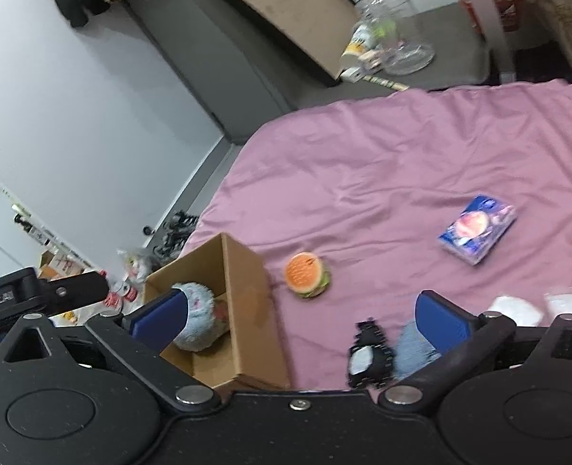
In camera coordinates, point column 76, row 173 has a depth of 1228 mm.
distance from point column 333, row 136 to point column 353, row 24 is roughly 501 mm
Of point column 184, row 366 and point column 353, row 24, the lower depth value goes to point column 184, row 366.
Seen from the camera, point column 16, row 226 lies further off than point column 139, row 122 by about 503 mm.
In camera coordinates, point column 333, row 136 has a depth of 565 mm.
